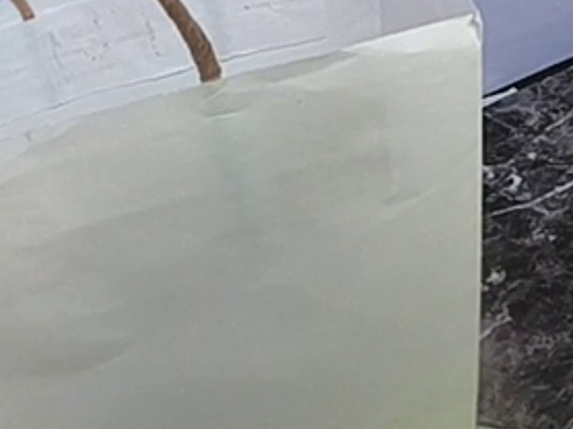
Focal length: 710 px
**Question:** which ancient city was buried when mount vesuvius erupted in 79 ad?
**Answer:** pompeii was buried by that eruption, along with nearby towns like herculaneum.

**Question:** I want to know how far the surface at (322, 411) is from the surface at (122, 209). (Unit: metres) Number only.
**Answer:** 0.111

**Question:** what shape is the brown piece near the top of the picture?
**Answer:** it's long and thin with a slight curve.

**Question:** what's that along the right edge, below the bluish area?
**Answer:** it's a dark surface with a white-veined, marble-like pattern.

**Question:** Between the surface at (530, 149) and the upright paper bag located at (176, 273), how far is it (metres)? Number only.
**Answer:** 0.438

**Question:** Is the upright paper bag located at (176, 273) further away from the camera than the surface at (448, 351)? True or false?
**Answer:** False

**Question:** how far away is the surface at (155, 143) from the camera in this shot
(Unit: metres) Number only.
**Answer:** 0.173

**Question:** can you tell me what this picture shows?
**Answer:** it's a close-up of a pale, slightly wrinkled papery surface with a whiter strip and brown cord-like pieces at the top, next to a dark marbled surface on the right.

